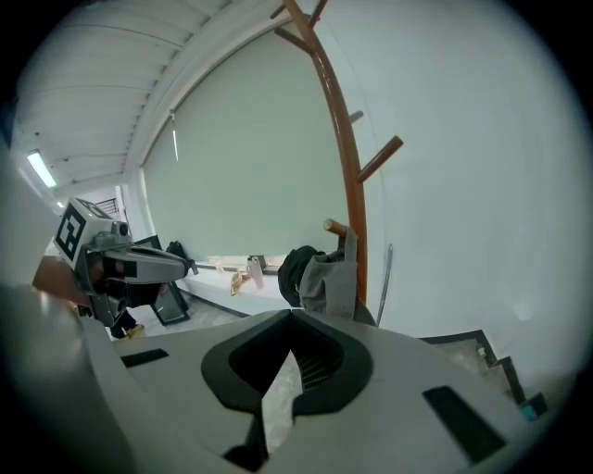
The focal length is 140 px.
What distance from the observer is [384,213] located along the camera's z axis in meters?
0.530

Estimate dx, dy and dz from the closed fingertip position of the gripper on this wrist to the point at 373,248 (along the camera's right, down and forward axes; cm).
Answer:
(36.0, -0.2, 49.1)

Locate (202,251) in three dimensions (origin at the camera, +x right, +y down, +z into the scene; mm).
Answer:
(-1126, 163, 1471)

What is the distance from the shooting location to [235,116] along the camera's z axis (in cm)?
80.2

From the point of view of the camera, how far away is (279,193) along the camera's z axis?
0.921 m

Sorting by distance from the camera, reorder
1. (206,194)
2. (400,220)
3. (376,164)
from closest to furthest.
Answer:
1. (376,164)
2. (400,220)
3. (206,194)

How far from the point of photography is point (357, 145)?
0.475 m

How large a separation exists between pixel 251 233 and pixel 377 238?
36.10 inches

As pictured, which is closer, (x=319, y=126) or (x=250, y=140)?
(x=319, y=126)

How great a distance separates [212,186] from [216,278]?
3.155 feet

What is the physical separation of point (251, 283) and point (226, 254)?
1.321ft

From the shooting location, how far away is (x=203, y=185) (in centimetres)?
112.8

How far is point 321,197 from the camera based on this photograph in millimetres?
837

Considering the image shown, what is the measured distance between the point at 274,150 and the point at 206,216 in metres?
0.943

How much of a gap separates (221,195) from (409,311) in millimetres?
1590

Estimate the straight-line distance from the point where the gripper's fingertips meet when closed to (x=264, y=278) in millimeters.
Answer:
1244

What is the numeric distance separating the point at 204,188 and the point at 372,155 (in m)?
1.358

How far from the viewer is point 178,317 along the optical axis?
3.883ft

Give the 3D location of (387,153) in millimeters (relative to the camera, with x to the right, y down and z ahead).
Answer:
(130, -122, 163)

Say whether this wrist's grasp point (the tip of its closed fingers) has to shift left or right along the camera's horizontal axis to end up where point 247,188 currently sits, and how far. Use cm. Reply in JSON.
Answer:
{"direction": "left", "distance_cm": 36.4}

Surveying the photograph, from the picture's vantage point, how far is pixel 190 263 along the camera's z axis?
5.034 ft

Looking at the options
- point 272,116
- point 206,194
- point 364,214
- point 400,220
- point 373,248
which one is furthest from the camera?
point 206,194

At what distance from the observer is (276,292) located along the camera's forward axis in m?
1.092

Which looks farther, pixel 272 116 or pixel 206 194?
pixel 206 194

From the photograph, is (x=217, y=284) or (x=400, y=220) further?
(x=217, y=284)

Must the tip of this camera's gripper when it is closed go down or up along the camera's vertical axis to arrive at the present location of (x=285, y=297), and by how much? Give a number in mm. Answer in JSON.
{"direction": "down", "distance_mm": 336}

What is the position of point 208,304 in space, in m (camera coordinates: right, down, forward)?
(-1.112, 0.829, 1.472)
